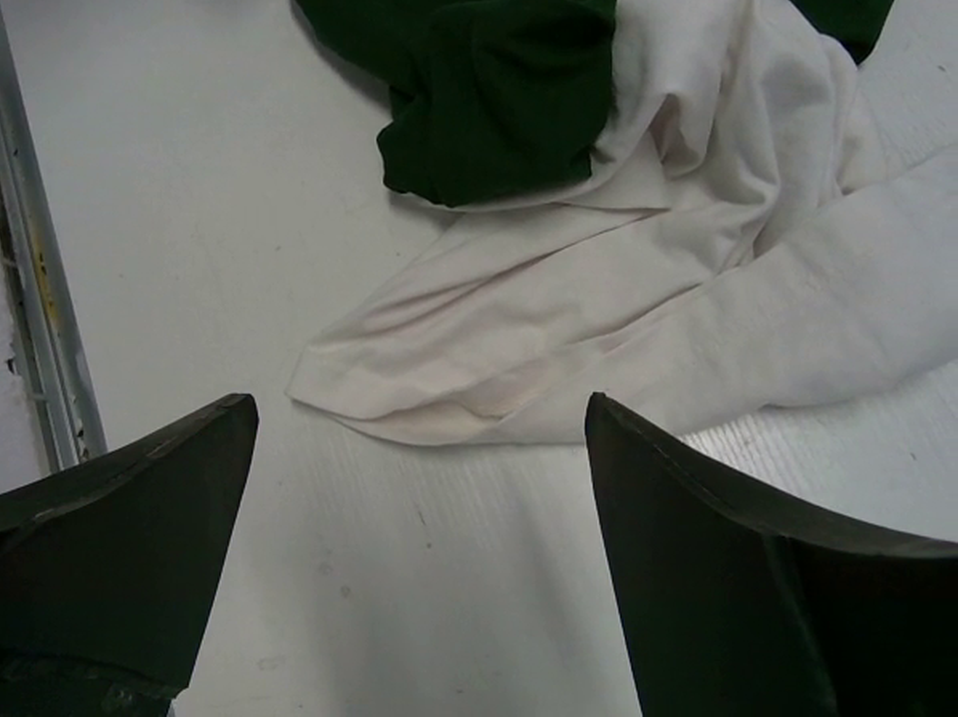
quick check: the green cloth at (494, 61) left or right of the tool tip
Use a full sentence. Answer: To bring the tool in line with the green cloth at (494, 61), nudge it right.
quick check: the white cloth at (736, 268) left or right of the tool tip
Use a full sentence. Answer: To bring the tool in line with the white cloth at (736, 268), nudge it right.
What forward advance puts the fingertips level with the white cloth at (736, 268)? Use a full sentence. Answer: The approach depth from the fingertips to the white cloth at (736, 268) is about 4.9 inches.
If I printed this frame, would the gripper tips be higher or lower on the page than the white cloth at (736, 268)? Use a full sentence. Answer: In the frame, the gripper tips appear lower than the white cloth at (736, 268).
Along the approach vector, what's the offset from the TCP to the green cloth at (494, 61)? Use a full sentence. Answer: Along the tool axis, the green cloth at (494, 61) sits beyond the tool tip by 7.2 inches.
